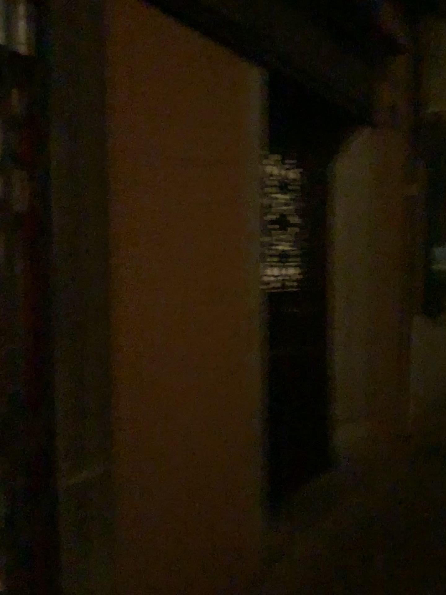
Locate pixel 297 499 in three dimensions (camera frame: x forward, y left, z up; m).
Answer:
(2.44, -0.37, -1.03)

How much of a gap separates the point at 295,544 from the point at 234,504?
1.80 ft

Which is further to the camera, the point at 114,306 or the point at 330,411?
the point at 330,411

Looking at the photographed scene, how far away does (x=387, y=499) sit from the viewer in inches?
105

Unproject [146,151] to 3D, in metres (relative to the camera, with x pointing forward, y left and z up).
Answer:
(1.47, 0.22, 0.41)

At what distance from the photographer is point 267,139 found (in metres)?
2.02

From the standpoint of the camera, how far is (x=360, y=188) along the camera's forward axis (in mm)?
2840

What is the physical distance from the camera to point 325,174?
2.75 meters

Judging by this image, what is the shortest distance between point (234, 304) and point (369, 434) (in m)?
1.59

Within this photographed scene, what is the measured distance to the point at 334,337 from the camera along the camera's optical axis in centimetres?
288

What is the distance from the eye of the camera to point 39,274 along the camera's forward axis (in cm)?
134

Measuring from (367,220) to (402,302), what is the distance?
59 centimetres

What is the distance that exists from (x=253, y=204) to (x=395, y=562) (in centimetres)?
166

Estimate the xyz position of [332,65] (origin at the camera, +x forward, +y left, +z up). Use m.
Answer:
(2.29, -0.51, 1.04)

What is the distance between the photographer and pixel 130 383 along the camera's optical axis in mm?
1434

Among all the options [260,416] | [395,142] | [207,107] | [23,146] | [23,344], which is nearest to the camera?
[23,146]

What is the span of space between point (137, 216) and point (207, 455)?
0.86m

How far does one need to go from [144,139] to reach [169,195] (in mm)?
185

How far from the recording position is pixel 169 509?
1576 mm

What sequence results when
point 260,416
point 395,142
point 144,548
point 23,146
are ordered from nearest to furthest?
point 23,146
point 144,548
point 260,416
point 395,142

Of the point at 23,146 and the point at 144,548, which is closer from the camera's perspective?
the point at 23,146

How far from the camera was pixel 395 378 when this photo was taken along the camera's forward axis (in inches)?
116

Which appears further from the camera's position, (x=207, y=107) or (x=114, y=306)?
(x=207, y=107)
